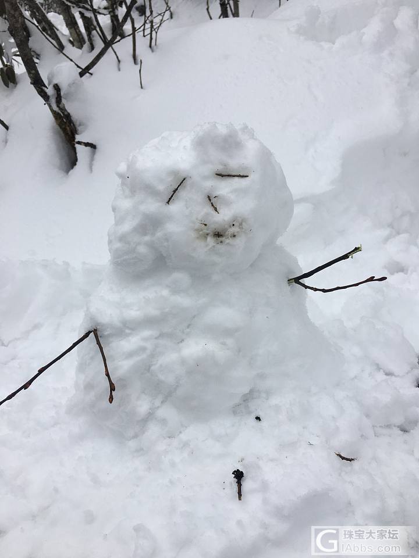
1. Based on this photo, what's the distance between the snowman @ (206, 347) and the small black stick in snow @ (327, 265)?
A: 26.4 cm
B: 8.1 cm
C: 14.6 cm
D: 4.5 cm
A
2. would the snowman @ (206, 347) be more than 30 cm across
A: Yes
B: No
A
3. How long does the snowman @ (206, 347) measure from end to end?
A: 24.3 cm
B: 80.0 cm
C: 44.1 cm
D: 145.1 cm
B
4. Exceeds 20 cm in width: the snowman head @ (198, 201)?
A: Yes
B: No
A
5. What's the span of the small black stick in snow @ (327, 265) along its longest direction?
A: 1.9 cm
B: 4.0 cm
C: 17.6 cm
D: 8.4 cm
C
